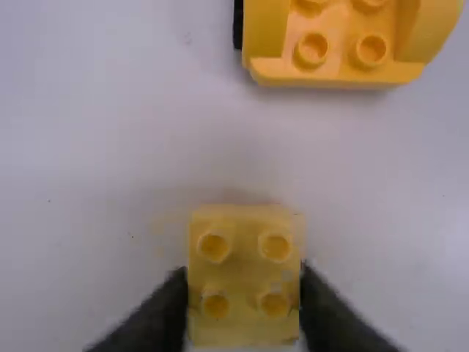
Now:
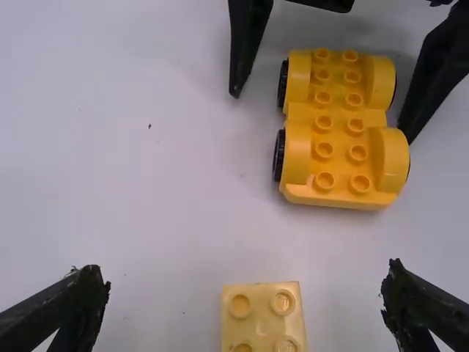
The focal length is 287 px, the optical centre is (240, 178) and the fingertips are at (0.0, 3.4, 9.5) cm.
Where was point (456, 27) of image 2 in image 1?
out of view
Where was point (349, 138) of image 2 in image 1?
out of view
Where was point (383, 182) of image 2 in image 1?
[409, 47]
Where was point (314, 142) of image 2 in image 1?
out of view
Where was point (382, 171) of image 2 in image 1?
[411, 26]
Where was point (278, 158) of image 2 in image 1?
[237, 13]
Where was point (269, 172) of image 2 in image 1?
[229, 32]
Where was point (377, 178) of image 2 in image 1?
[400, 40]
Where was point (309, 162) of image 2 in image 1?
[288, 15]
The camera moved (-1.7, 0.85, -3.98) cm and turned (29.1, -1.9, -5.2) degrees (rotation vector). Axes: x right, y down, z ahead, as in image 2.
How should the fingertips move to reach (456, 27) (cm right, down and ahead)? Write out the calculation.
Same point in image 1: out of view, so can't triangulate
Depth ≈ 13.4 cm
Right of the camera = (x - centre x) · depth / focal length = (456 - 240) · 13.4 / 287 = 10.1 cm
Down from the camera = (y - centre y) · depth / focal length = (27 - 178) · 13.4 / 287 = -7.1 cm
From the fingertips = (right, down, depth) - fingertips = (10.1, -7.1, 13.4) - (0.0, 3.4, 9.5) = (10.1, -10.5, 3.9) cm
Between the fingers? no
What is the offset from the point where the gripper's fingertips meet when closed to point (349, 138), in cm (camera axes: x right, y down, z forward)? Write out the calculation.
Same point in image 1: out of view, so can't triangulate
Depth ≈ 14.3 cm
Right of the camera = (x - centre x) · depth / focal length = (349 - 240) · 14.3 / 287 = 5.4 cm
Down from the camera = (y - centre y) · depth / focal length = (138 - 178) · 14.3 / 287 = -2.0 cm
From the fingertips = (right, down, depth) - fingertips = (5.4, -2.0, 14.3) - (0.0, 3.4, 9.5) = (5.4, -5.4, 4.8) cm
Between the fingers? no
